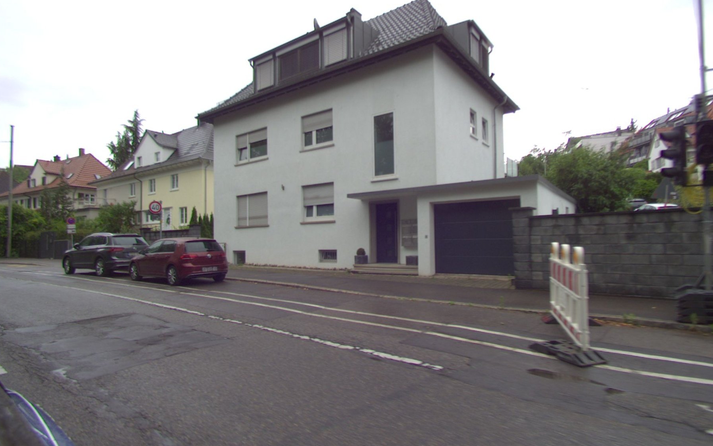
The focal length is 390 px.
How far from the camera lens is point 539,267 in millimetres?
9064

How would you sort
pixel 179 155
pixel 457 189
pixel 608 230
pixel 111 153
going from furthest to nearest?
1. pixel 111 153
2. pixel 179 155
3. pixel 457 189
4. pixel 608 230

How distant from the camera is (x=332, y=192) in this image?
15.8m

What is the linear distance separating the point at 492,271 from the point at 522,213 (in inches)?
102

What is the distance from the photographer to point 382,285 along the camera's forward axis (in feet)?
36.1

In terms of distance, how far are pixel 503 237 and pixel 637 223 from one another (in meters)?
3.65

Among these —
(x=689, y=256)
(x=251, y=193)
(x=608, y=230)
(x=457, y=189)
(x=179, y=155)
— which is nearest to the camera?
(x=689, y=256)

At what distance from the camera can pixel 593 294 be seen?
4592 mm

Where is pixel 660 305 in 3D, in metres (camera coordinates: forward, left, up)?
(7.20, -5.56, -1.46)

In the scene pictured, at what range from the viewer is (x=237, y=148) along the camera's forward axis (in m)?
19.6

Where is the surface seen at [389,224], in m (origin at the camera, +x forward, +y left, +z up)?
(14.36, -1.20, -0.05)

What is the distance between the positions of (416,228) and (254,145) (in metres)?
12.8

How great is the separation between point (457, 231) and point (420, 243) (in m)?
1.20

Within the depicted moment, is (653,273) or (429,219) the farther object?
(429,219)

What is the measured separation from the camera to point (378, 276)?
12741 mm

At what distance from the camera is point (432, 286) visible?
10.2 metres

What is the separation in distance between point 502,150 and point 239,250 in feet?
44.7

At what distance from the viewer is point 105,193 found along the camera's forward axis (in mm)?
41440

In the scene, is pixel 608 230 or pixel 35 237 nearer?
pixel 608 230

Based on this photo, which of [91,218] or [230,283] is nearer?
[230,283]

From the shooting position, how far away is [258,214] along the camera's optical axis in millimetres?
18436

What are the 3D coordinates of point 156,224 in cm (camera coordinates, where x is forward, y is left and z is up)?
(3494, 1767, -18)

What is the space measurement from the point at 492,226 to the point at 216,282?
882cm
